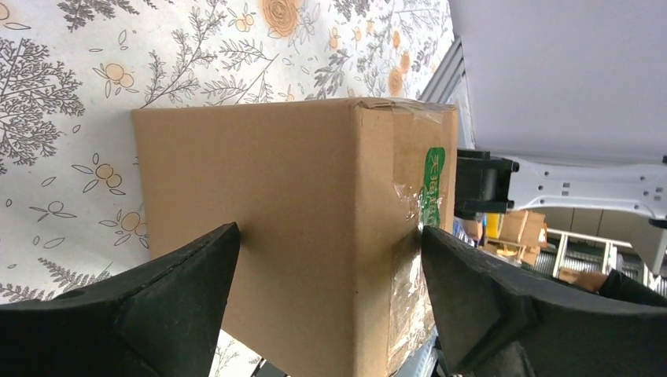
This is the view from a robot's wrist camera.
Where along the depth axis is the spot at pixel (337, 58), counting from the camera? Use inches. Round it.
14 inches
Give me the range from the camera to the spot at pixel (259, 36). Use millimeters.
283 millimeters
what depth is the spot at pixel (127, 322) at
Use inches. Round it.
3 inches
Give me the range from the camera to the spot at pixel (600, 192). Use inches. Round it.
16 inches
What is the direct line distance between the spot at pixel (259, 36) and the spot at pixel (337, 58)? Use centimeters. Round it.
11 centimeters
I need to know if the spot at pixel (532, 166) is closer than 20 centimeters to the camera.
No
